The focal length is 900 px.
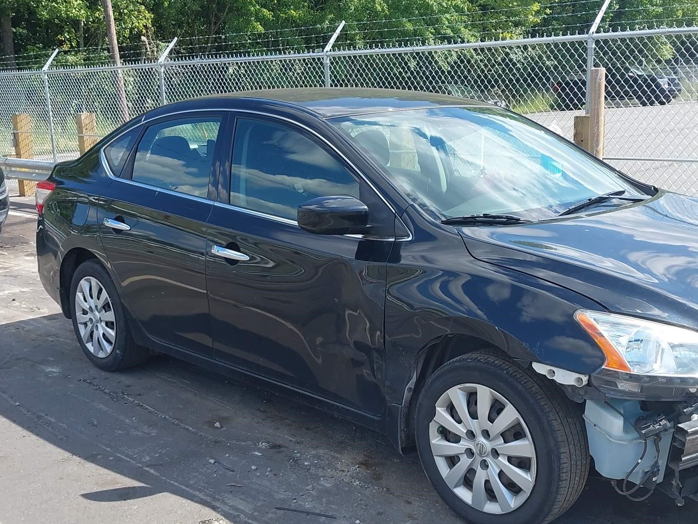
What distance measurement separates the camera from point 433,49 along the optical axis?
833 cm

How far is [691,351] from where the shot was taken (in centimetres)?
309

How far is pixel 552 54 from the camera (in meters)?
10.9

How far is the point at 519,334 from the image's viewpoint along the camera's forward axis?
3288 millimetres

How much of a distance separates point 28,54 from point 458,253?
2553cm

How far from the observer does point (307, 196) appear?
4.27 metres

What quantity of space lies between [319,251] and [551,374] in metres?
1.34

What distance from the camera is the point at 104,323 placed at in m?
5.67

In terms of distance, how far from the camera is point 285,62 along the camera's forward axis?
1295cm

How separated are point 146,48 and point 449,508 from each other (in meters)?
30.5

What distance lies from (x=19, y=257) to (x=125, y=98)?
5058mm

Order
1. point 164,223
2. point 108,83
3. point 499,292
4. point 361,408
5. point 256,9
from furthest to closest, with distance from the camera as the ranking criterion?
point 256,9, point 108,83, point 164,223, point 361,408, point 499,292

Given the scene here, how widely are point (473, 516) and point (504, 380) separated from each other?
628 mm

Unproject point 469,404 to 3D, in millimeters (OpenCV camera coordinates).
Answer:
(480, 567, 3539)

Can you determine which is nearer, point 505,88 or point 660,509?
point 660,509

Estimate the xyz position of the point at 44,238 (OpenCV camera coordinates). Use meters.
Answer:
(-2.01, -0.15, 6.12)

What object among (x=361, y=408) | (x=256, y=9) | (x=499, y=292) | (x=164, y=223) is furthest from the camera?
(x=256, y=9)

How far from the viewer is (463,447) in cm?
353

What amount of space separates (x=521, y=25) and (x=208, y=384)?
104 feet

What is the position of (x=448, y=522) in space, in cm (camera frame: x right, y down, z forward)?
(41, 108, 367)

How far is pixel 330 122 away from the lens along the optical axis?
431 centimetres

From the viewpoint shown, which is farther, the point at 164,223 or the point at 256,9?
the point at 256,9

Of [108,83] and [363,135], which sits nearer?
[363,135]
